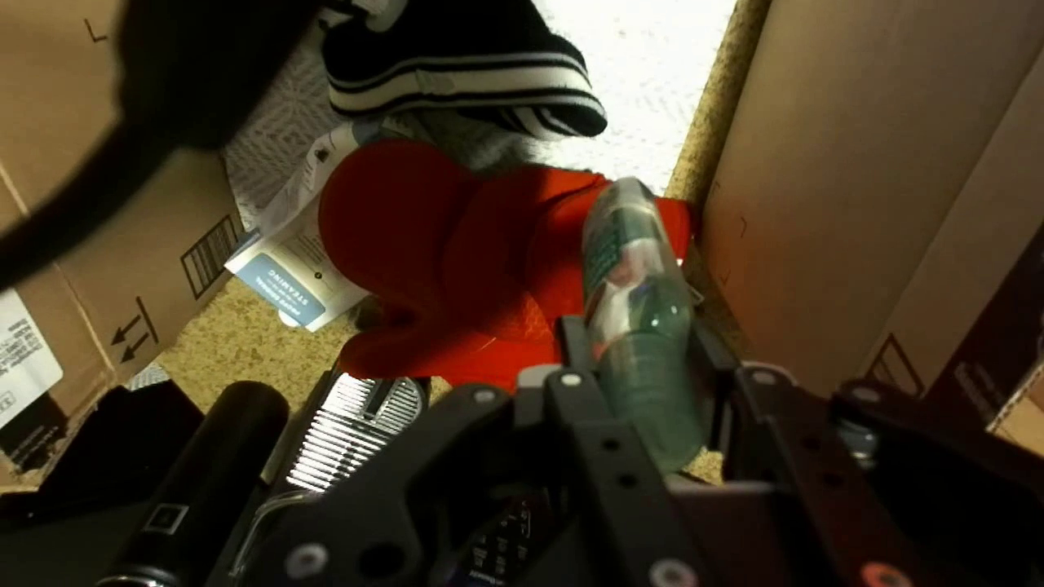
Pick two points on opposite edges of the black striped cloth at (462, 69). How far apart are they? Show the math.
Physical size ≈ 17.8 cm
Opposite edges: (325, 69), (586, 69)
Size in pixels = 586 − 325 = 261 px
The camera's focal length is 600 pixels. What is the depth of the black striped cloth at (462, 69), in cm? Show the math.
Distance from the camera = focal length × physical size / size in pixels = 600 × 17.8 / 261 = 40.9 cm
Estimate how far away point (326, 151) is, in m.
0.451
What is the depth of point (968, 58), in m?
0.234
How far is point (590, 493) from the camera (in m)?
0.087
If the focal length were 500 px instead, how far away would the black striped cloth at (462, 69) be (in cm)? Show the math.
Distance from the camera = focal length × physical size / size in pixels = 500 × 17.8 / 261 = 34.1 cm
